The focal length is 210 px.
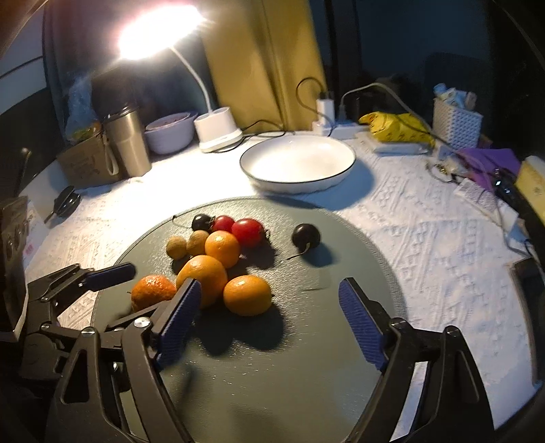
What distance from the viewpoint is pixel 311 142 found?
359mm

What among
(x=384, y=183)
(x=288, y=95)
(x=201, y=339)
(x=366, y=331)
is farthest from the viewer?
(x=288, y=95)

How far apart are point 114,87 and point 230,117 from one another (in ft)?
1.187

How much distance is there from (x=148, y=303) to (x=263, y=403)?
0.363 feet

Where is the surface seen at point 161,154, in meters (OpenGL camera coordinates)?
(-0.273, 0.172, -0.460)

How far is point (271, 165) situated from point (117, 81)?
51.4 cm

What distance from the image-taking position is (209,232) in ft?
0.709

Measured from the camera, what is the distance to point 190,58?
0.339 m

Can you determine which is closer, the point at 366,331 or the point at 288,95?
the point at 366,331

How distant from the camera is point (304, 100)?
0.416 meters

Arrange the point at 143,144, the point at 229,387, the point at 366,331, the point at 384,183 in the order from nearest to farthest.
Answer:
the point at 366,331
the point at 229,387
the point at 384,183
the point at 143,144

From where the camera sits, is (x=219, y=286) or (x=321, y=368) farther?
(x=219, y=286)

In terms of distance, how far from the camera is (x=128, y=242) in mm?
246

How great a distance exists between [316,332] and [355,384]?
0.052 metres

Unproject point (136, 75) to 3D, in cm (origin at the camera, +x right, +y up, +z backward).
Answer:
(-37.2, 41.0, -38.5)

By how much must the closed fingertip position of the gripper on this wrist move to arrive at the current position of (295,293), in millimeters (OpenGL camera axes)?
(20, -22, -38)

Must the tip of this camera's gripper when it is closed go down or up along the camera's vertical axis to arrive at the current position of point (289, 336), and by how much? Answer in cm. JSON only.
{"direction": "down", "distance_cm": 4.8}

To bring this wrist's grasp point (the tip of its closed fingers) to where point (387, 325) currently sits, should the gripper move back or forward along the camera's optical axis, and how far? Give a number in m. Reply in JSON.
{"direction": "back", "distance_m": 0.060}

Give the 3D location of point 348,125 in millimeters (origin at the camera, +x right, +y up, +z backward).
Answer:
(174, 214, -404)

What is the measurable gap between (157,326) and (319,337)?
0.373 ft

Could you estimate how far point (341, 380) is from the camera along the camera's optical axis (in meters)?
0.108

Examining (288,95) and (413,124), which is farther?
(288,95)

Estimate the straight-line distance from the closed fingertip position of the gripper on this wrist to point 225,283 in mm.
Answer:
48

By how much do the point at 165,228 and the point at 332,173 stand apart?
249 mm

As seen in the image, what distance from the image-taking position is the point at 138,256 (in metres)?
0.221

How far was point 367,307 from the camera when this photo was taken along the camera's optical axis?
0.272ft

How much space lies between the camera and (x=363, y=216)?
0.750 ft
